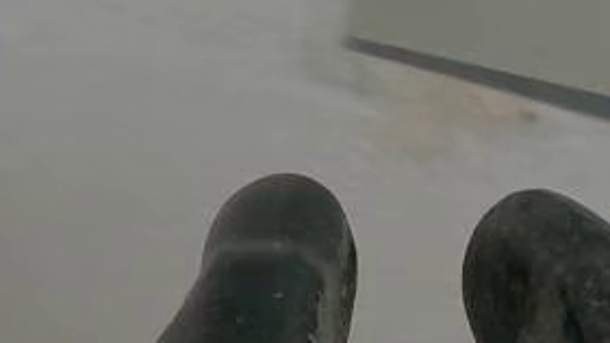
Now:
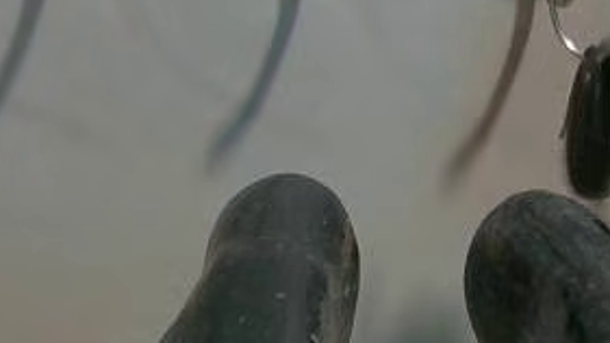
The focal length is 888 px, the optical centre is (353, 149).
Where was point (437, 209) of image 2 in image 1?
out of view
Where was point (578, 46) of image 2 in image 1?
out of view
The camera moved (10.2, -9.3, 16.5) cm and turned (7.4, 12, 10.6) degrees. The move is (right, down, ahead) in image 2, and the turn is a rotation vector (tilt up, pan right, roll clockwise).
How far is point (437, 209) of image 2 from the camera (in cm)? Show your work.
Same point in image 1: out of view, so can't triangulate
Estimated depth ≈ 23.5 cm
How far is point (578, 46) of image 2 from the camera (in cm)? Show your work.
Same point in image 1: out of view, so can't triangulate
Estimated depth ≈ 23.0 cm
